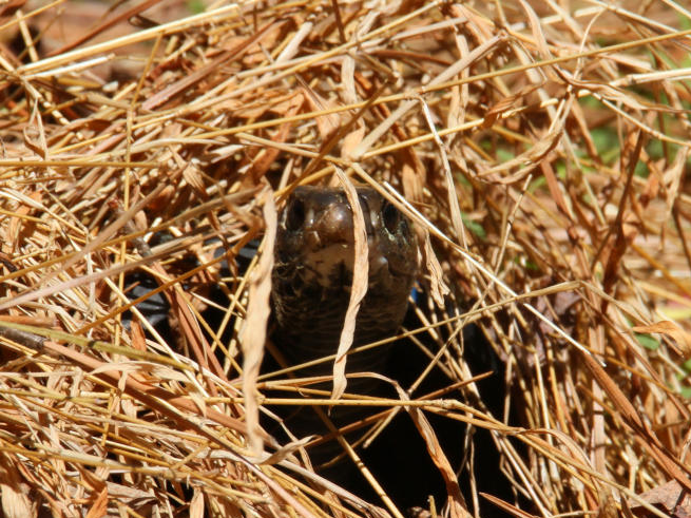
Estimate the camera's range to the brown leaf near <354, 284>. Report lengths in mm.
I'd say 192 mm.

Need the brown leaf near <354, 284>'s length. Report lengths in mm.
Probably 34 mm.

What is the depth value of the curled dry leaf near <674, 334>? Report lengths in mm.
It's roughly 204 mm from the lens.

